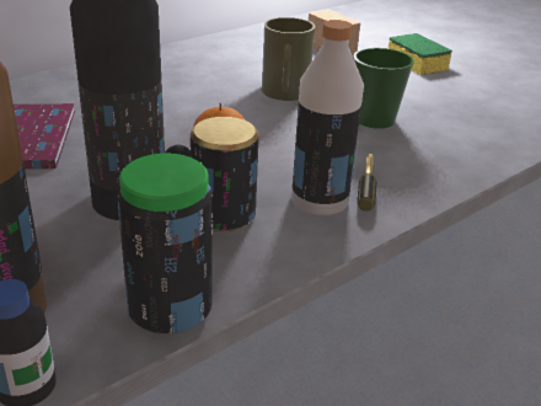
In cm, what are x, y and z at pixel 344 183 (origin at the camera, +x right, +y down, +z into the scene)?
(8.5, -2.2, 76.1)

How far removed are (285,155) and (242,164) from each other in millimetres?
204

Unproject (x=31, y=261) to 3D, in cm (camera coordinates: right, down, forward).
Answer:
(-20.9, 5.1, 57.2)

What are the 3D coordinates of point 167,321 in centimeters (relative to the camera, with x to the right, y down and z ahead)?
(-9.1, 10.5, 58.4)

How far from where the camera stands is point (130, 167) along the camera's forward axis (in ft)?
1.81

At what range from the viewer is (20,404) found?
1.709 ft

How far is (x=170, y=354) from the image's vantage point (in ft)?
1.90

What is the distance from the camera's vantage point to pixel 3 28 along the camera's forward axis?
1031mm

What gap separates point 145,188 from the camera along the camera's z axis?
52.6cm

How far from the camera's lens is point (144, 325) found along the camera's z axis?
1.944 feet

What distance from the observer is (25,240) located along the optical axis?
0.56 m

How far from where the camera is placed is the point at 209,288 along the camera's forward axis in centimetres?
60.2

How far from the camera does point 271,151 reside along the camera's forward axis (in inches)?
35.24

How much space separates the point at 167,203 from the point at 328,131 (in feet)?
0.83
